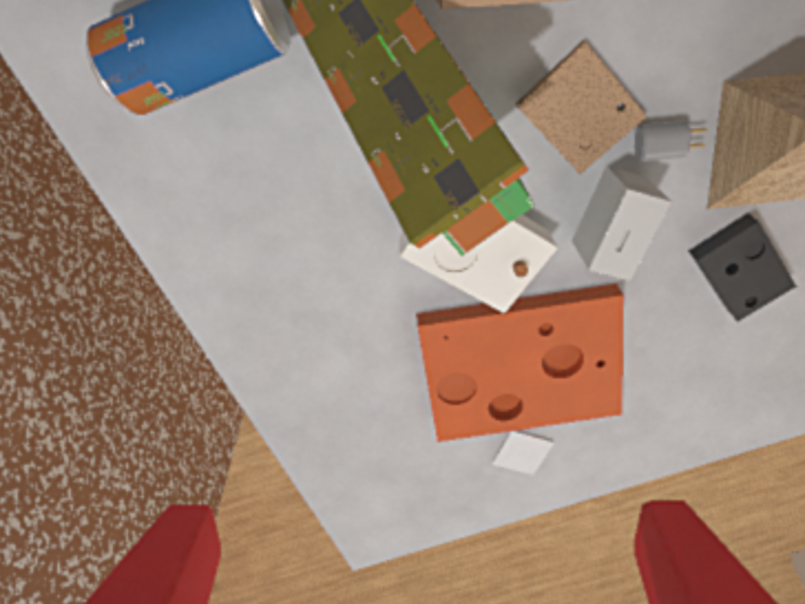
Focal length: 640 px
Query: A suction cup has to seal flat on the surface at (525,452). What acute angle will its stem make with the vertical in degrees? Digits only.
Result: 0
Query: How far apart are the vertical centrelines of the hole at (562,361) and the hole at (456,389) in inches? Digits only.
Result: 4.1
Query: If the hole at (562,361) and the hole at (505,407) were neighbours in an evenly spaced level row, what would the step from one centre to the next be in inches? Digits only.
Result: 3.0
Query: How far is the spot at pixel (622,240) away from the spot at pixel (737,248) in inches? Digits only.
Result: 4.9
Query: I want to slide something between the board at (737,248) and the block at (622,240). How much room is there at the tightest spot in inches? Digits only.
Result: 2.7
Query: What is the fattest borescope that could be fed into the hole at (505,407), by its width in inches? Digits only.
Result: 1.4
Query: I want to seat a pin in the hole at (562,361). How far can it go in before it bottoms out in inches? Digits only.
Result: 0.5
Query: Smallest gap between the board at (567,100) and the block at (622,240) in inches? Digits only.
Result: 0.5
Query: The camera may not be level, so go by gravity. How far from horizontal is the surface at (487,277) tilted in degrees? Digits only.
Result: 0
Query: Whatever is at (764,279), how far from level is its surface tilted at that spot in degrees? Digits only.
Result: 0
